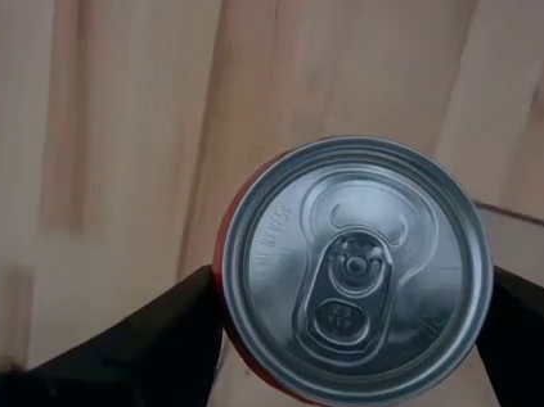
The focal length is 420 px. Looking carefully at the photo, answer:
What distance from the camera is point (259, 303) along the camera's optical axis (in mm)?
86

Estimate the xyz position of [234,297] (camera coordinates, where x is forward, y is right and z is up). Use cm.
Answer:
(8.5, -0.7, -1.9)

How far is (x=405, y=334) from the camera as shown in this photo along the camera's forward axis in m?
0.08

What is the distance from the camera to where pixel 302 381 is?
0.08m

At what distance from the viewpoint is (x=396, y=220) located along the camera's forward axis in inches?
3.37

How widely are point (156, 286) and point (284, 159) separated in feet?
0.72

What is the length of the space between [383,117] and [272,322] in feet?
0.62

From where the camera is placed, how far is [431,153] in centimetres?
24.9

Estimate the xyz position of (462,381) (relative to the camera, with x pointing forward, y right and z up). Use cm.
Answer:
(28.0, 13.3, -12.6)

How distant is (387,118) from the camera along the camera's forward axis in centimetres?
24.6

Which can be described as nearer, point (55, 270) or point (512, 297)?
point (512, 297)

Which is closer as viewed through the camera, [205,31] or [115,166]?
[205,31]

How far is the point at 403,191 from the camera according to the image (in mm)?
86

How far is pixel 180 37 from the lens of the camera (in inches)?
9.68

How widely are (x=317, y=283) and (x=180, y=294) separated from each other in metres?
0.03

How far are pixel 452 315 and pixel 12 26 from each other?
11.11 inches

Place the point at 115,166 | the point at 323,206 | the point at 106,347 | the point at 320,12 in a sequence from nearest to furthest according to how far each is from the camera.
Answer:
the point at 106,347, the point at 323,206, the point at 320,12, the point at 115,166
